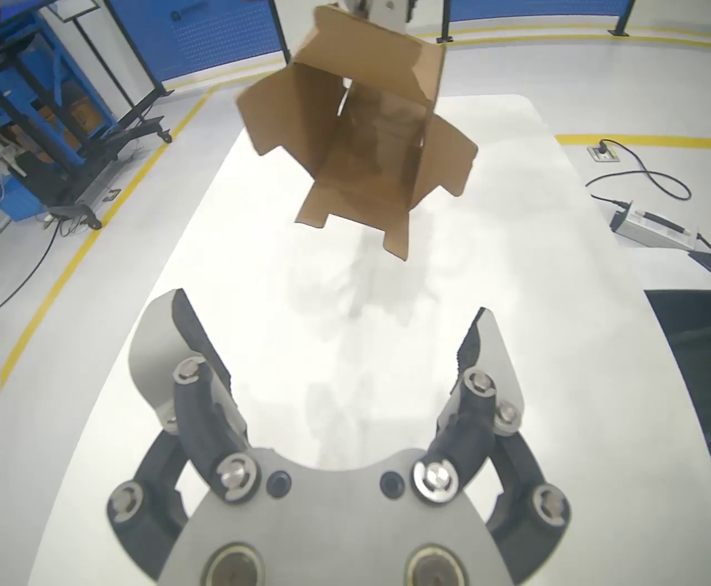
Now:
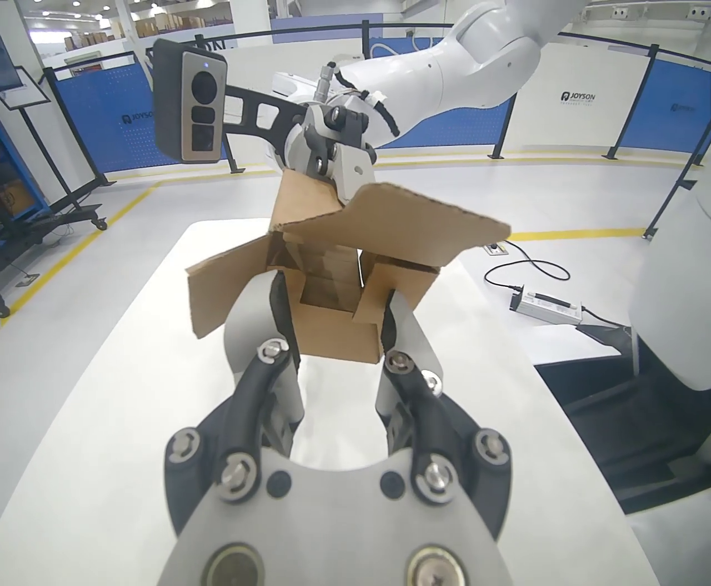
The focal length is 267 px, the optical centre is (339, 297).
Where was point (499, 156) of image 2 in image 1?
[622, 33]
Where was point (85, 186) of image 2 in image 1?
[146, 98]
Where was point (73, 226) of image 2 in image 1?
[142, 140]
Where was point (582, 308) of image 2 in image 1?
[697, 236]
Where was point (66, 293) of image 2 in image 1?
[146, 206]
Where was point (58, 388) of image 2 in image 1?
[151, 288]
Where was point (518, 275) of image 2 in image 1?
[628, 189]
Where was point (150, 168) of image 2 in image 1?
[204, 71]
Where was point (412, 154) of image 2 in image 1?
[508, 26]
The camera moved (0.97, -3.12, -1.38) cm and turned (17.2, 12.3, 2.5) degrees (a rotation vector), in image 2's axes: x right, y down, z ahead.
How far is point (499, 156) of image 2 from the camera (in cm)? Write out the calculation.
Same point in image 1: (622, 33)
Lens distortion: too large to triangulate
Estimated depth ≈ 294.6 cm
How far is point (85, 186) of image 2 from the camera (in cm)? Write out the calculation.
Same point in image 1: (146, 98)
Lens distortion: too large to triangulate
Estimated depth ≈ 265.8 cm
